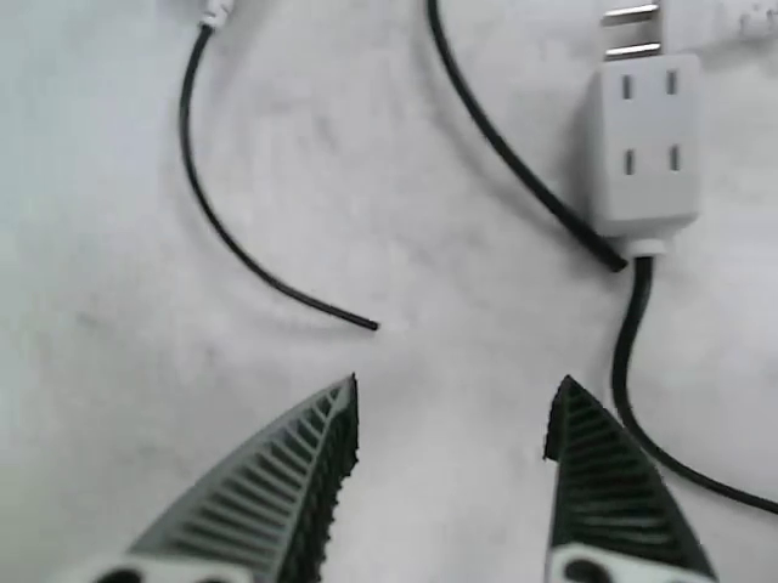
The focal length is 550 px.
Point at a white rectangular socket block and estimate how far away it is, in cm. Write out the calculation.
Position in the image: (644, 100)
Opposite edges: (644, 57), (644, 239)
Span in pixels = 239 - 57 = 182 px
Physical span ~ 5.3 cm
Distance = focal length * physical span / span in pixels = 550 * 5.3 / 182 = 16.0 cm
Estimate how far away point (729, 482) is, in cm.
16.6
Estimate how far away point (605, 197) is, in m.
0.162
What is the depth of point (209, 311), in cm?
19.8
